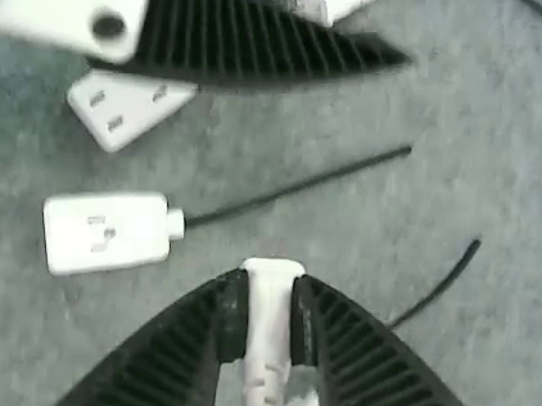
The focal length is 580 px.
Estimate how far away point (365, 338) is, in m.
0.109
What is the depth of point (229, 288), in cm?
12.4
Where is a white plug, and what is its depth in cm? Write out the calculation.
Pixel: (94, 231)
Edges: (46, 235), (184, 228)
Span in pixels = √((184 − 46)² + (235 − 228)²) = 138 px
Real span ≈ 5.6 cm
Distance = focal length × real span / span in pixels = 580 × 5.6 / 138 = 23.5 cm
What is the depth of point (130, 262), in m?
0.247
